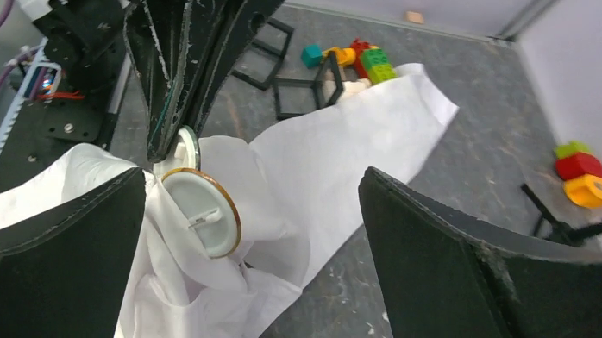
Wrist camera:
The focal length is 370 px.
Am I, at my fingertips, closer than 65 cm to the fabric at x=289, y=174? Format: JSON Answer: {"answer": true}
